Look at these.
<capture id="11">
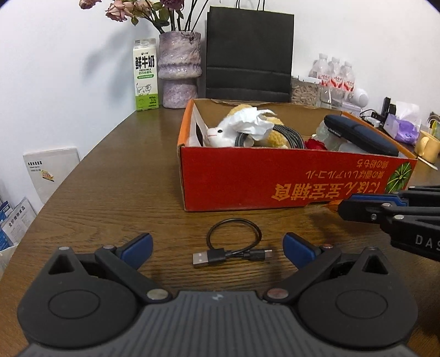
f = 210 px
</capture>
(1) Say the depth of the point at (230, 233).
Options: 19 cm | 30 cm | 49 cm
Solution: 19 cm
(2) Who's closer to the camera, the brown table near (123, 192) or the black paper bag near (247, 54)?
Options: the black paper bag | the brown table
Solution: the brown table
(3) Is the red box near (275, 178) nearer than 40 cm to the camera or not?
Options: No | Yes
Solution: Yes
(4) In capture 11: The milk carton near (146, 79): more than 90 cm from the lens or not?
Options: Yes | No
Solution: No
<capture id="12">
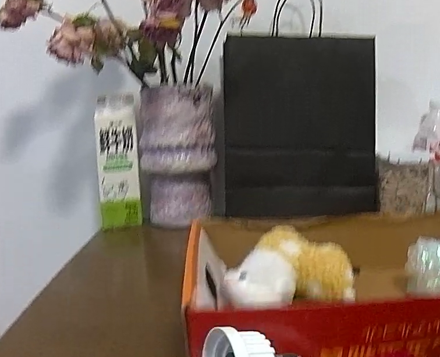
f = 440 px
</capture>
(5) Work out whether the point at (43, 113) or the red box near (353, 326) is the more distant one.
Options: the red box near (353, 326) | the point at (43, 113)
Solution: the point at (43, 113)
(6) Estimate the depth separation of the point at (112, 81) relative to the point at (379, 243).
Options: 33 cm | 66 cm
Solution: 33 cm
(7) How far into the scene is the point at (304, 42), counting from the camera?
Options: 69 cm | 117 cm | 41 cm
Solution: 69 cm
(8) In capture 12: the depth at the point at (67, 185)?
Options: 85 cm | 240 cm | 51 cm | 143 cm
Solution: 85 cm
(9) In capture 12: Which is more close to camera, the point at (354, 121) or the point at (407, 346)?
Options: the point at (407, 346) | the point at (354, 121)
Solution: the point at (407, 346)
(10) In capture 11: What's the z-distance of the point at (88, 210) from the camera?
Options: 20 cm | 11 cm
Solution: 20 cm
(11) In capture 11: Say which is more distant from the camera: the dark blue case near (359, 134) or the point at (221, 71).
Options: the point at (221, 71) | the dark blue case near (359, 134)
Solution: the point at (221, 71)
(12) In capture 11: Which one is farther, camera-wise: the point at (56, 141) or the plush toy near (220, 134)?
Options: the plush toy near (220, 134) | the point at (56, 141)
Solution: the point at (56, 141)
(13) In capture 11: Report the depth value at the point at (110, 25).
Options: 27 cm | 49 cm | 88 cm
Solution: 49 cm
